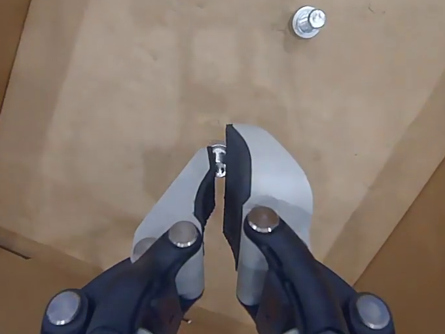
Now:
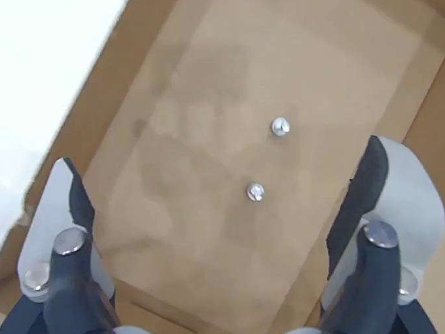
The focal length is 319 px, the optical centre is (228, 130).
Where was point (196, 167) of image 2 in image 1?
[170, 92]
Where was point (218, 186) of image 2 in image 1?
[206, 121]
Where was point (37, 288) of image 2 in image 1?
on the gripper
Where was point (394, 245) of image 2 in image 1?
on the gripper
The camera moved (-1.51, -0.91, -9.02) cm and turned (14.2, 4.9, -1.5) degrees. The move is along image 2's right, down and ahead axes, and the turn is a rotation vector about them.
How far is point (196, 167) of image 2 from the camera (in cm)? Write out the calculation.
Match in image 1: (170, 92)
Lens distortion: small
With the camera's turn undone = (170, 92) rotated by (-14.2, -4.9, 1.5) degrees = (141, 170)
Parallax in x = 141 − 196 = -55 px
Pixels from centre = 141 − 228 = -87 px
Depth = (focal length × move right − pixels from centre × move ahead) ÷ parallax = (319 × (-1.51) − (-87) × (-9.02)) ÷ (-55) = (-481.69 − 784.74) ÷ (-55) = -1266.43 ÷ (-55) = 23.0 cm
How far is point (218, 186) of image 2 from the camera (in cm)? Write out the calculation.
Match in image 1: (206, 121)
Lens distortion: small
With the camera's turn undone = (206, 121) rotated by (-14.2, -4.9, 1.5) degrees = (177, 201)
Parallax in x = 177 − 218 = -41 px
Pixels from centre = 177 − 228 = -51 px
Depth = (focal length × move right − pixels from centre × move ahead) ÷ parallax = (319 × (-1.51) − (-51) × (-9.02)) ÷ (-41) = (-481.69 − 460.02) ÷ (-41) = -941.71 ÷ (-41) = 23.0 cm
